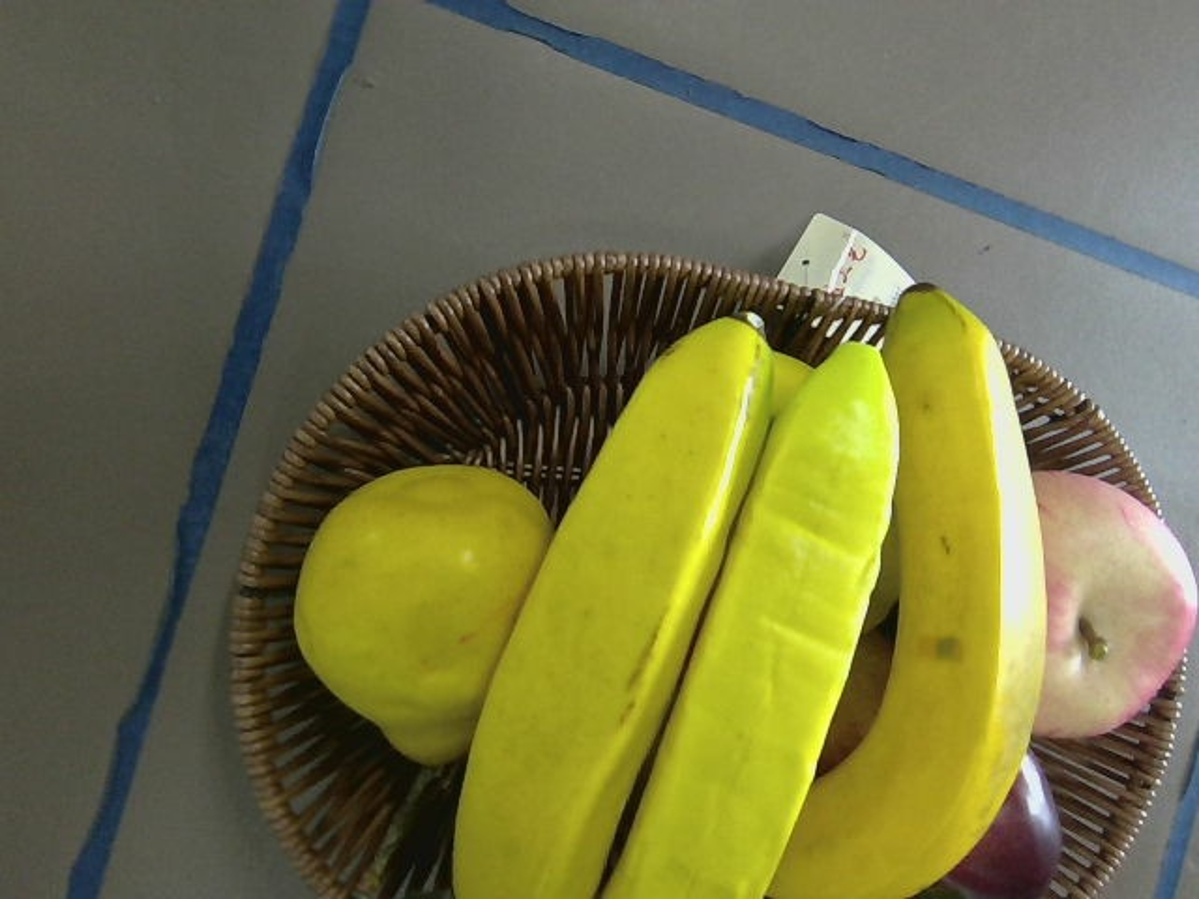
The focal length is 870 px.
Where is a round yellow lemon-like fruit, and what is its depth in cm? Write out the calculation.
Pixel: (403, 602)
Endpoints: (361, 713), (460, 467)
Size in pixels = √((460 − 361)² + (713 − 467)²) = 265 px
True size ≈ 6.9 cm
Depth = focal length × true size ÷ size in pixels = 870 × 6.9 ÷ 265 = 22.7 cm
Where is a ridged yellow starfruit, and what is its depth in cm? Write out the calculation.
Pixel: (769, 620)
Endpoints: (708, 613), (851, 664)
Size in pixels = √((851 − 708)² + (664 − 613)²) = 152 px
True size ≈ 3.6 cm
Depth = focal length × true size ÷ size in pixels = 870 × 3.6 ÷ 152 = 20.6 cm
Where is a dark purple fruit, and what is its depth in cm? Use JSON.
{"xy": [1021, 854], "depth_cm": 26.7}
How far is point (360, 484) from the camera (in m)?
0.261
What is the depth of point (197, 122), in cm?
27.1
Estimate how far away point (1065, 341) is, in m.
0.338
